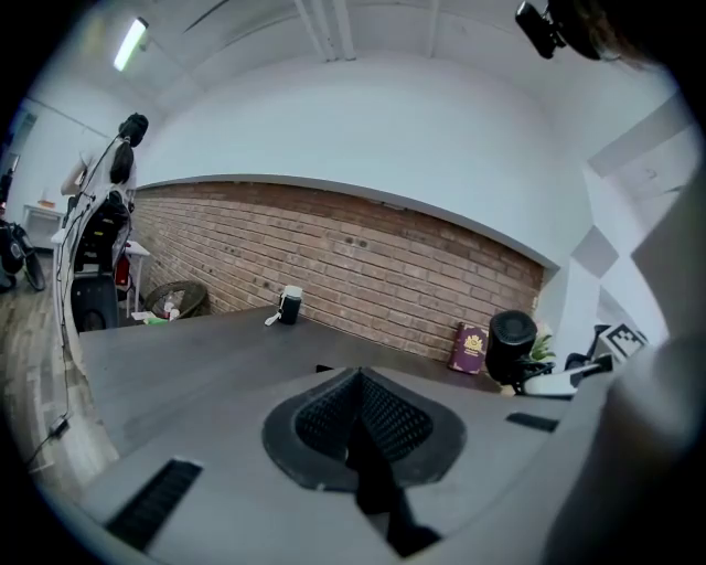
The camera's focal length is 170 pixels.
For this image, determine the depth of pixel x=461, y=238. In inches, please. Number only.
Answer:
29.5
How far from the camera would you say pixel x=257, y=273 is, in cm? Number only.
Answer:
88.8
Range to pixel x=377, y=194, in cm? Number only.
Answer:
71.2
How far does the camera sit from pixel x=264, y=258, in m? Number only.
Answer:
0.886
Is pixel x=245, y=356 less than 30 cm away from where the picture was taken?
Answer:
No.
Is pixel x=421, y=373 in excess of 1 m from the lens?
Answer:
No.
